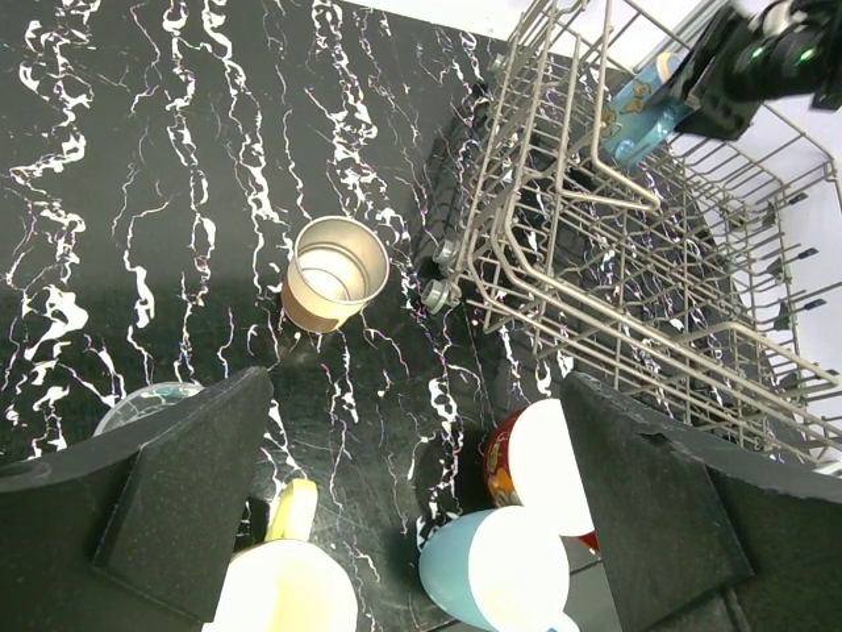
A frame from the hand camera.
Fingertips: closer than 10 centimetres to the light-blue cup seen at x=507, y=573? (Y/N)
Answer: N
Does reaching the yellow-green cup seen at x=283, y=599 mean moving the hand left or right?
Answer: Left
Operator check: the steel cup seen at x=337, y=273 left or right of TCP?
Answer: Left
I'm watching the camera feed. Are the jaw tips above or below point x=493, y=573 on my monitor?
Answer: Above
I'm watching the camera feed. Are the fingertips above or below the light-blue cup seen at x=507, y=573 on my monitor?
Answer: Above
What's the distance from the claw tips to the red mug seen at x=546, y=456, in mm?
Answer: 309 millimetres
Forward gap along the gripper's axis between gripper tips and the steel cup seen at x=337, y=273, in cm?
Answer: 25.0 centimetres
